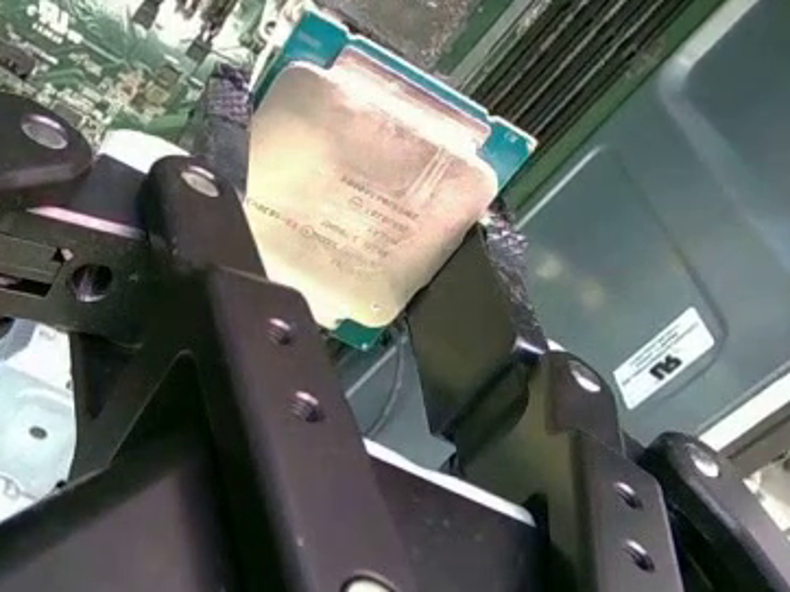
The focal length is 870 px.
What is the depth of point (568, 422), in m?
0.11
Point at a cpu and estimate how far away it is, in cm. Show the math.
Pixel: (382, 158)
Endpoints: (250, 121), (455, 250)
Size in the image = √((455 − 250)² + (250 − 121)²) = 242 px
Physical size ≈ 4.3 cm
Distance = focal length × physical size ÷ size in the image = 870 × 4.3 ÷ 242 = 15.5 cm
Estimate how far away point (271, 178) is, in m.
0.14
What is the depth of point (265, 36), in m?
0.30
